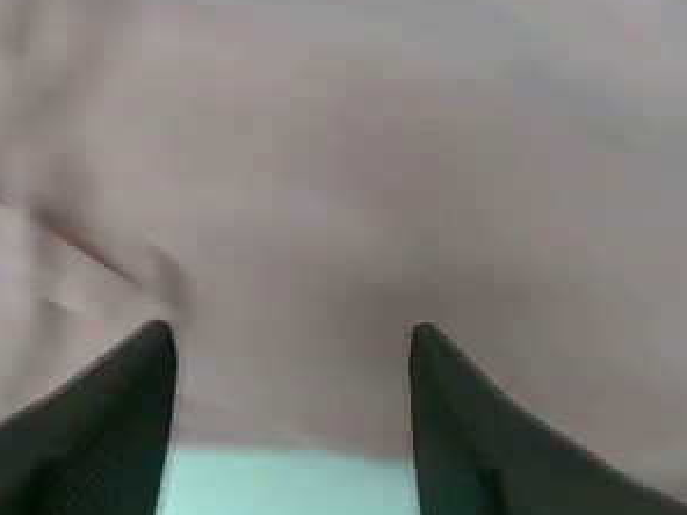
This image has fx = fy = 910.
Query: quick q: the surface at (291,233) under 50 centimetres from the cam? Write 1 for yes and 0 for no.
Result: 1
